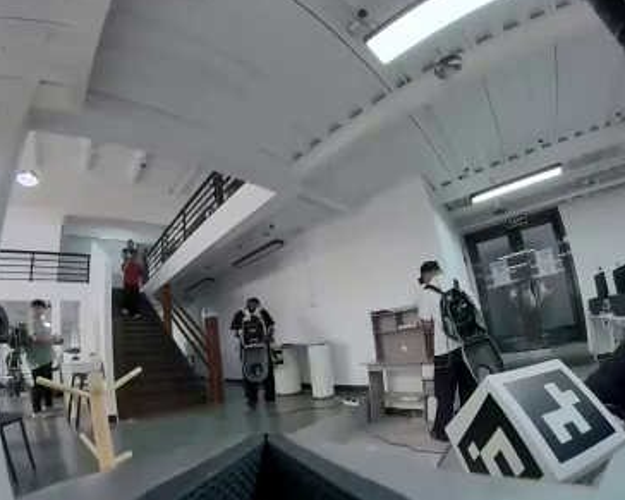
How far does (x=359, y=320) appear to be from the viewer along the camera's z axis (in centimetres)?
338.0

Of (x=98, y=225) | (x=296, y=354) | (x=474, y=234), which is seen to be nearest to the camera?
(x=296, y=354)

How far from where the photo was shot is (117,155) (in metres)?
5.327

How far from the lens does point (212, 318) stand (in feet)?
11.417

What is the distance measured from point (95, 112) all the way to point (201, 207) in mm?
3124

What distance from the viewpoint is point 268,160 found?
99.28 inches

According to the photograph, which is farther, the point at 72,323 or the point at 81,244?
the point at 81,244

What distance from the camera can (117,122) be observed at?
4.817ft

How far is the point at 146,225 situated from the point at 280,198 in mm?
5684

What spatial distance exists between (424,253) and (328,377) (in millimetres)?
1948

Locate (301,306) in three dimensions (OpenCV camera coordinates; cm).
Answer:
(-16.3, 87.7, 397.6)

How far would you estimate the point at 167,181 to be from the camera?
6.696 metres

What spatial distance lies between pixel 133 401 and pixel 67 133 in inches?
124.76

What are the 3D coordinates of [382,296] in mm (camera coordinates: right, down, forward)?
(889, 564, 3257)

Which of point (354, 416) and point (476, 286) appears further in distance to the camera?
point (476, 286)

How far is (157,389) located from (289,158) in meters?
3.495

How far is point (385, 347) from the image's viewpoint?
121.64 inches

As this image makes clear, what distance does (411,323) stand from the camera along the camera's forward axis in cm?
294.2

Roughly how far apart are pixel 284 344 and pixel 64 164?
691.9 centimetres

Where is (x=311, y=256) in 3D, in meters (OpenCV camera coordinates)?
(-0.011, 0.101, 3.995)

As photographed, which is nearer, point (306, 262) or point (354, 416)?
point (354, 416)

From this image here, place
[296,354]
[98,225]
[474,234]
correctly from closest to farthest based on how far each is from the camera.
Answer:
[296,354], [474,234], [98,225]

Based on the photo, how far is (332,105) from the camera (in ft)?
6.938
